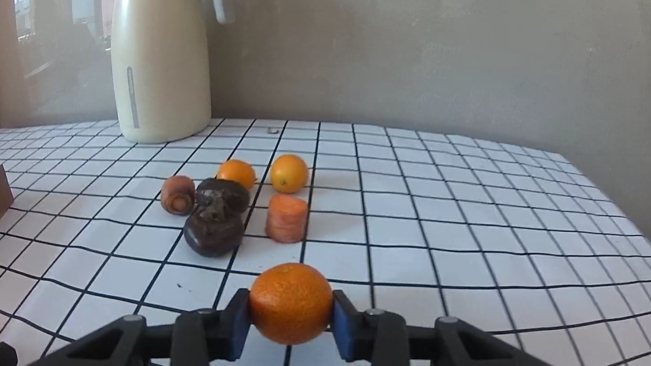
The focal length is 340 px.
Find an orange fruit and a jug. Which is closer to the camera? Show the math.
Orange fruit: at (290, 299), depth ≈ 12.3 cm
Jug: at (159, 47), depth ≈ 34.2 cm
Comparison: 12.3 < 34.2
Closer to the camera: orange fruit
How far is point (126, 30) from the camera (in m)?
0.327
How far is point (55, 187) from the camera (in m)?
0.314
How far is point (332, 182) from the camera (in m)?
0.328
